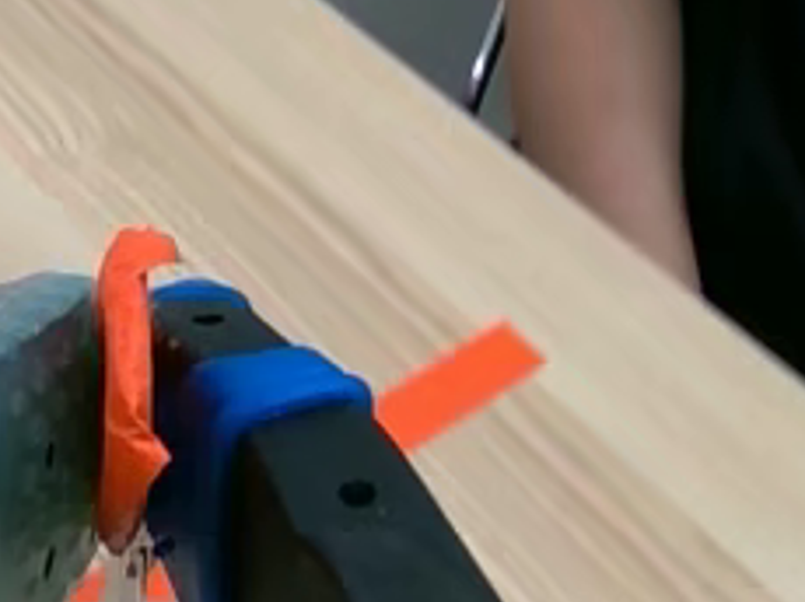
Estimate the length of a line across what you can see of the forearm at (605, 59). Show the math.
Physical size ≈ 8.1 cm
Opposite edges: (508, 65), (679, 56)
Size in the image = √((679 - 508)² + (65 - 56)²) = 171 px
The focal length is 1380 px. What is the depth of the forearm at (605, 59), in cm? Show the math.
Distance = focal length × physical size / size in the image = 1380 × 8.1 / 171 = 65.4 cm
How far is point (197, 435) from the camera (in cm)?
10.7
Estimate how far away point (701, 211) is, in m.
0.631
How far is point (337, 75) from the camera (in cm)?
51.3
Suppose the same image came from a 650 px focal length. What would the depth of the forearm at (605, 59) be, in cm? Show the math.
Distance = focal length × physical size / size in the image = 650 × 8.1 / 171 = 30.8 cm
